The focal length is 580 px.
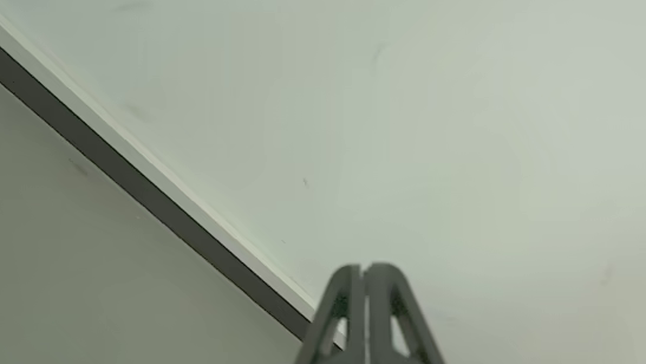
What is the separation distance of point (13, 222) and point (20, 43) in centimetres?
20.9

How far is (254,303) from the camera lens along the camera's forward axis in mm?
847

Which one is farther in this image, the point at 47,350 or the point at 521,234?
the point at 521,234

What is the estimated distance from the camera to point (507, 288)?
784 mm

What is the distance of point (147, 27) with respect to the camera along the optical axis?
661 mm

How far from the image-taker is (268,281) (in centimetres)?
81.5

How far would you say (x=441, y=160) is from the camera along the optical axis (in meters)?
0.698

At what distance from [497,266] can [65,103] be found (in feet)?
1.918

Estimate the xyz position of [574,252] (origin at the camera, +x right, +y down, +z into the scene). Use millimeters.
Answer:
(332, 92, 739)

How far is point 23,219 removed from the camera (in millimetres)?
637

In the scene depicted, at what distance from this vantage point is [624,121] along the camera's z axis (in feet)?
2.104

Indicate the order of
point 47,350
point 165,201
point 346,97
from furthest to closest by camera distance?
1. point 165,201
2. point 346,97
3. point 47,350

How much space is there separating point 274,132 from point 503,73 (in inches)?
10.72

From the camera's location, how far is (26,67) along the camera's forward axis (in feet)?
2.265

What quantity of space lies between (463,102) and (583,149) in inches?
6.12

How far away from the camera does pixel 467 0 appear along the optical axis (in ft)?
1.971

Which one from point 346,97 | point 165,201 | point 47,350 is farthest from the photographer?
point 165,201

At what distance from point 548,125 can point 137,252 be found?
1.711 ft

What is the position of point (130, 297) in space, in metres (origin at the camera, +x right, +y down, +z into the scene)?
(-0.229, 0.137, 0.688)

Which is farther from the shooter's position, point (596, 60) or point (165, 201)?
point (165, 201)

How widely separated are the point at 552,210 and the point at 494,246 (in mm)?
88

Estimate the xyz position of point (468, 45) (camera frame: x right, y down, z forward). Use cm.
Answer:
(15.6, -14.6, 62.4)
